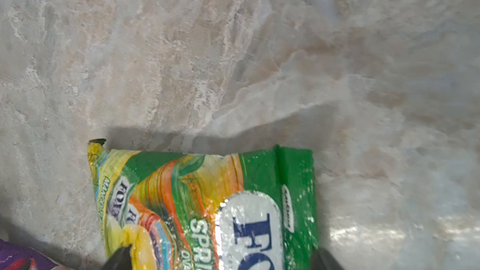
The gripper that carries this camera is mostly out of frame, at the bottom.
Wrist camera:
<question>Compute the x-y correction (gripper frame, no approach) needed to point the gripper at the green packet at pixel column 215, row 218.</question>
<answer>6 mm to the left, then 35 mm down.</answer>
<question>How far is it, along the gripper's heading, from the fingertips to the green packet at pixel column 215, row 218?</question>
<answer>About 50 mm.</answer>
